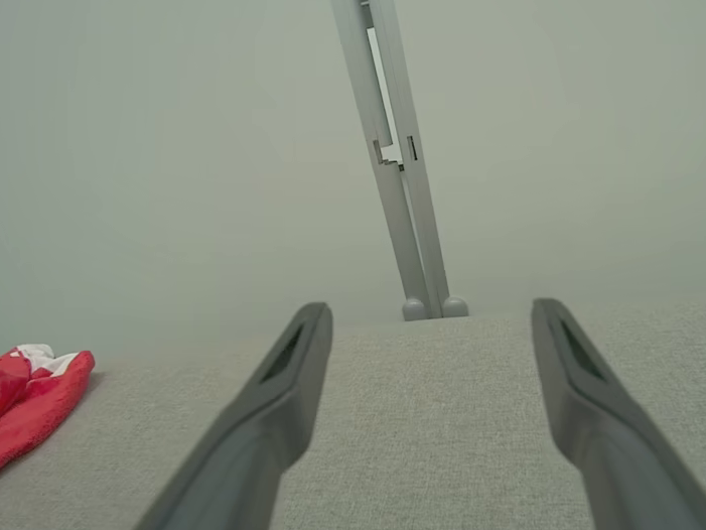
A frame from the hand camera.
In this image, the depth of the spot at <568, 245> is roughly 71.1 cm.
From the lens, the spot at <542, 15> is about 60.4 cm away.
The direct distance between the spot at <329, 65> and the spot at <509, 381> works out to 53.4 cm.
